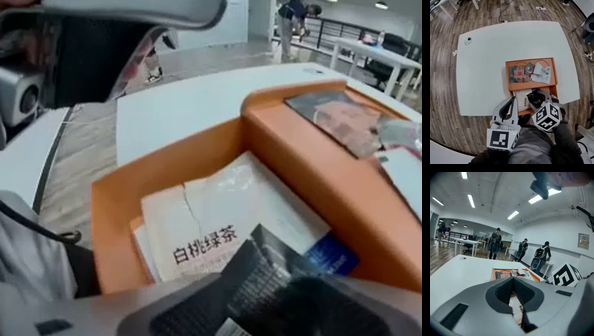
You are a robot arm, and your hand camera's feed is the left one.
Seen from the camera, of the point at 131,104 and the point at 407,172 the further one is the point at 131,104.
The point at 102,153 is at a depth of 168.4 centimetres.
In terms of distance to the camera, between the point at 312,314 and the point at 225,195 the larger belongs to the point at 225,195.
